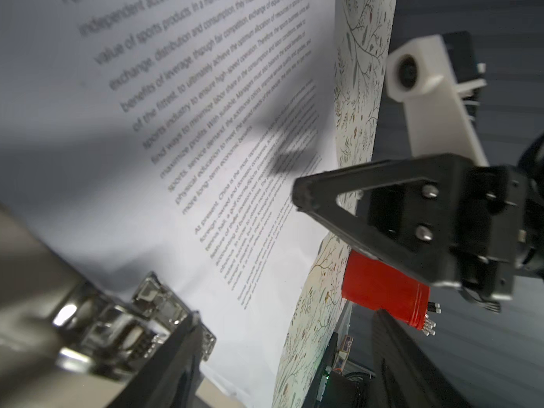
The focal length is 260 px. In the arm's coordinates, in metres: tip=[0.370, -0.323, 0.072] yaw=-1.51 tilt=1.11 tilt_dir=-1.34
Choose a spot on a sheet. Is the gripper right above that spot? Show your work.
Sheet: pixel (125, 74)
Spot straight below the gripper: (183, 283)
Gap right in the picture ~ -0.012 m
Gap up in the picture ~ 0.081 m
Picture right, in the arm's axes = (cos(yaw), sin(yaw)) = (cos(-1.51), sin(-1.51)) = (0.061, -0.998)
Picture up, in the arm's axes = (-sin(yaw), cos(yaw)) = (0.998, 0.061)
Move = gap right * picture right + gap up * picture up = -0.012 * (0.061, -0.998) + 0.081 * (0.998, 0.061) = (0.080, 0.017) m
Goal = tip + move = (0.370, -0.323) + (0.080, 0.017) = (0.450, -0.306) m
Distance to move = sqrt(0.080**2 + 0.017**2) = 0.082 m
Lined up (within 0.02 m)? 0.082 >= 0.02, so no
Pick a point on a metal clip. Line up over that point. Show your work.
Metal clip: pixel (112, 333)
Spot straight below the gripper: (183, 283)
Gap right in the picture ~ -0.031 m
Gap up in the picture ~ 0.004 m
Picture right, in the arm's axes = (cos(yaw), sin(yaw)) = (cos(-1.51), sin(-1.51)) = (0.061, -0.998)
Picture up, in the arm's axes = (-sin(yaw), cos(yaw)) = (0.998, 0.061)
Move = gap right * picture right + gap up * picture up = -0.031 * (0.061, -0.998) + 0.004 * (0.998, 0.061) = (0.002, 0.031) m
Goal = tip + move = (0.370, -0.323) + (0.002, 0.031) = (0.372, -0.292) m
Distance to move = sqrt(0.002**2 + 0.031**2) = 0.031 m
Lined up before the move (within 0.02 m)? 0.031 >= 0.02, so no
